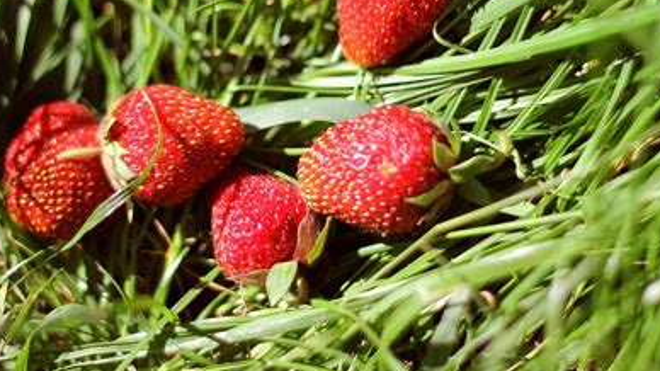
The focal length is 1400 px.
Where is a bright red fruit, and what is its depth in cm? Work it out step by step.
Position in the image: (373, 169)
Edges: (303, 196), (446, 142)
Apparent size = sqrt((446 - 303)^2 + (196 - 142)^2) = 153 px
Real size ≈ 3.4 cm
Depth = focal length * real size / apparent size = 1400 * 3.4 / 153 = 31.1 cm
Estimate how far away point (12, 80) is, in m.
0.361
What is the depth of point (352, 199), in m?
0.310
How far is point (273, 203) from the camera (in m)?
0.323
